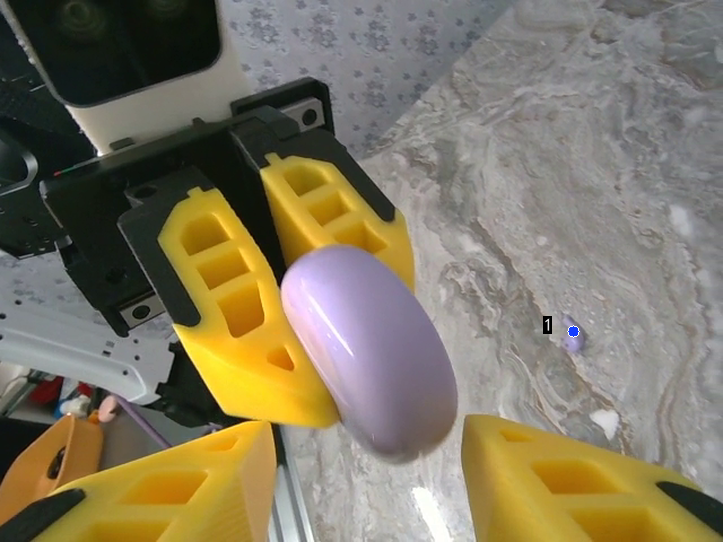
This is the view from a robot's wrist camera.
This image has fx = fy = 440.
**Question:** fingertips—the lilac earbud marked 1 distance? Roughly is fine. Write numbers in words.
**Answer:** Thirty-three centimetres.

